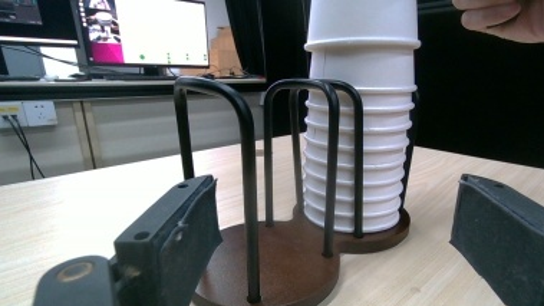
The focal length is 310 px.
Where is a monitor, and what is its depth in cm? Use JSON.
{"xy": [147, 33], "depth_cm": 163.1}
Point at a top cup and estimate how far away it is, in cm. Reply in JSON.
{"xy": [353, 19], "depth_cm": 21.0}
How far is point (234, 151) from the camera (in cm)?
55.7
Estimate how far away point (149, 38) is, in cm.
164.7
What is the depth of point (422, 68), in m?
0.82
